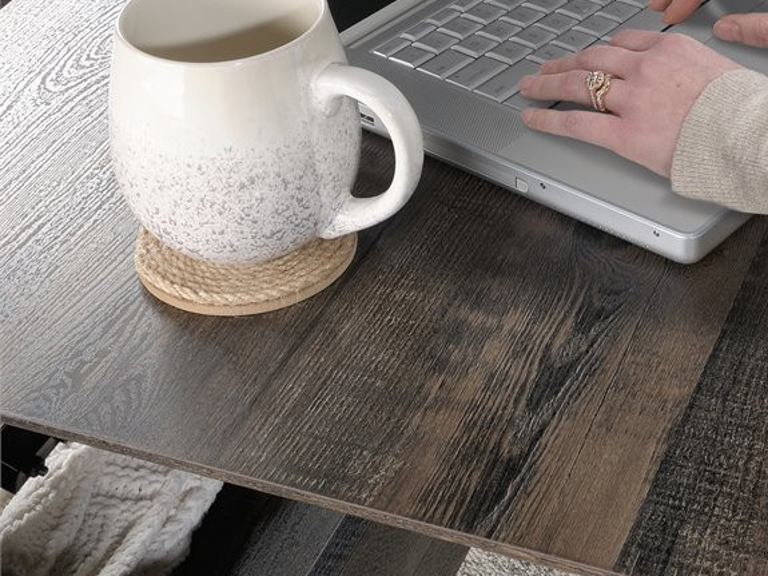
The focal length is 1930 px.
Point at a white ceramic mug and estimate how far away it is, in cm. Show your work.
Location: (246, 116)
Edge pixels: (131, 2), (366, 226)
Span in pixels = sqrt((366 - 131)^2 + (226 - 2)^2) = 325 px
Real span: about 14.3 cm
Distance = focal length * real span / span in pixels = 1930 * 14.3 / 325 = 84.9 cm
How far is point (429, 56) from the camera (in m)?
1.002
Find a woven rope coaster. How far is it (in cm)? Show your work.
Location: (241, 279)
Edge pixels: (142, 279), (347, 266)
Span in pixels = sqrt((347 - 142)^2 + (279 - 266)^2) = 205 px
Real span: about 9.4 cm
Distance = focal length * real span / span in pixels = 1930 * 9.4 / 205 = 88.5 cm
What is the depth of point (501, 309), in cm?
87.5
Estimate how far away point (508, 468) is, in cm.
80.8
